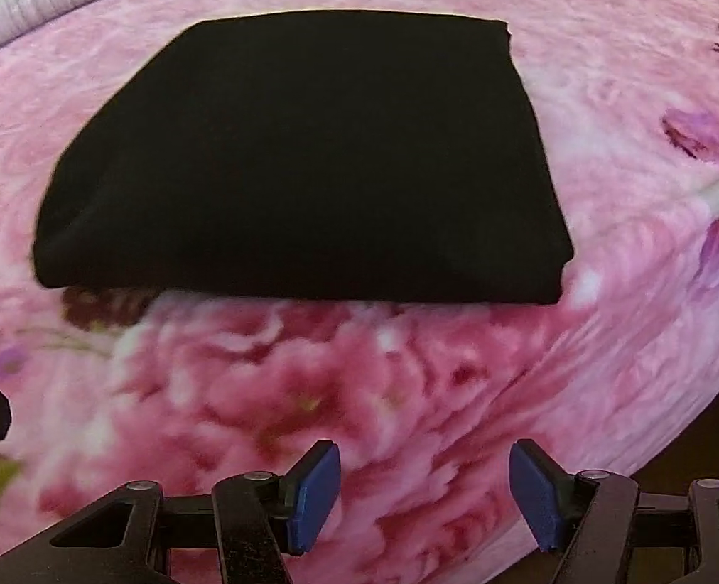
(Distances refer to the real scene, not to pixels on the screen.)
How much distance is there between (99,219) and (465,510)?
23.6cm

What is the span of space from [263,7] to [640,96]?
1.298 feet

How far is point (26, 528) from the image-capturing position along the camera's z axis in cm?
16.3

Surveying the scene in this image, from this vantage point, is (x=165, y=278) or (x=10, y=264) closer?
(x=165, y=278)

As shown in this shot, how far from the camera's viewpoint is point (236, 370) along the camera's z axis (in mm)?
200

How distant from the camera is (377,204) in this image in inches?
7.77

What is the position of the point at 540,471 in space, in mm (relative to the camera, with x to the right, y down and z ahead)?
(36, 36, 98)

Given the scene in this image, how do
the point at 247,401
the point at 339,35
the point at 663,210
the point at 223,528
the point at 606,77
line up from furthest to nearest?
the point at 606,77, the point at 339,35, the point at 663,210, the point at 247,401, the point at 223,528

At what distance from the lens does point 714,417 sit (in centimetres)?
65.2

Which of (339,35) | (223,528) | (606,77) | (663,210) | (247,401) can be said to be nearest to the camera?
(223,528)

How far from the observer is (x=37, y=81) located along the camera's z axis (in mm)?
486

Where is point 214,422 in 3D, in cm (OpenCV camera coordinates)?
(-5.4, 4.7, 18.7)

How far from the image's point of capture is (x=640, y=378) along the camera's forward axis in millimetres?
310

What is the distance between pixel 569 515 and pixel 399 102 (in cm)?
19.8

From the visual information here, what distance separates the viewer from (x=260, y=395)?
19.3 cm

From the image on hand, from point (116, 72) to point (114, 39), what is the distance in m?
0.11

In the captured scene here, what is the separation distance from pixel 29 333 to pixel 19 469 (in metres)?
0.07

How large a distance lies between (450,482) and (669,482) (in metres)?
0.54

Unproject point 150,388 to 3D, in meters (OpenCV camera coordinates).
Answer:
(-0.084, 0.037, 0.197)

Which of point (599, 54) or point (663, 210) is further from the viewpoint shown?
point (599, 54)

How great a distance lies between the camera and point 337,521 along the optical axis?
0.692 feet

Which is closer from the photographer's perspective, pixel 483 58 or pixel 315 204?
pixel 315 204

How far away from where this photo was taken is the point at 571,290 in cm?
21.1
